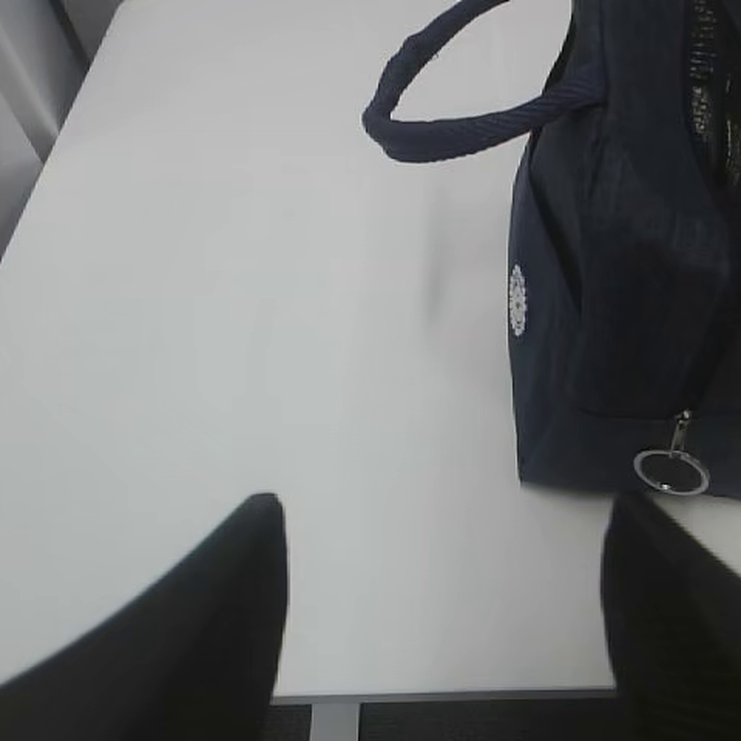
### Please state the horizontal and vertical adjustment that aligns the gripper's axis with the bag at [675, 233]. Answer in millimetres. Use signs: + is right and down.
[72, -21]

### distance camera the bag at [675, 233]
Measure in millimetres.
232

